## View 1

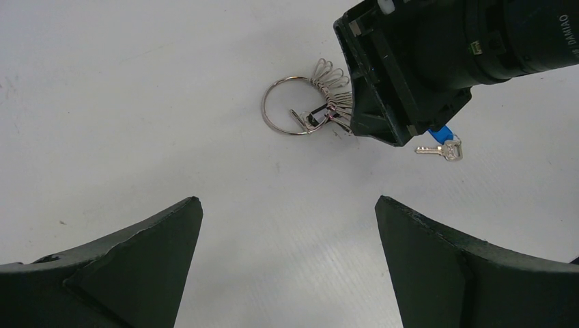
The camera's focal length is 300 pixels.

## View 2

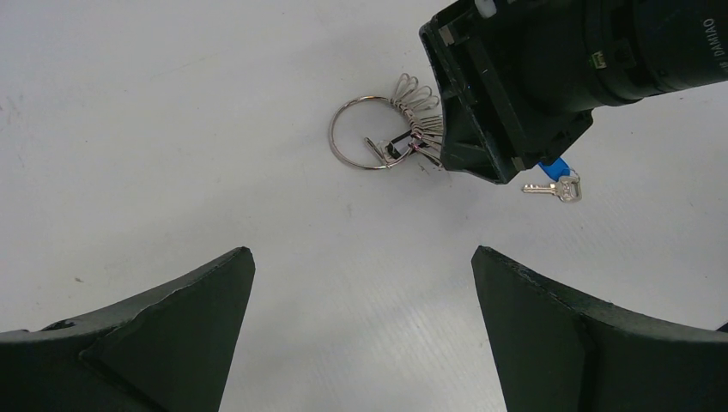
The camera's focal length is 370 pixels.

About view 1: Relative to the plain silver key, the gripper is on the left.
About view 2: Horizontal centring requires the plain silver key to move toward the left.
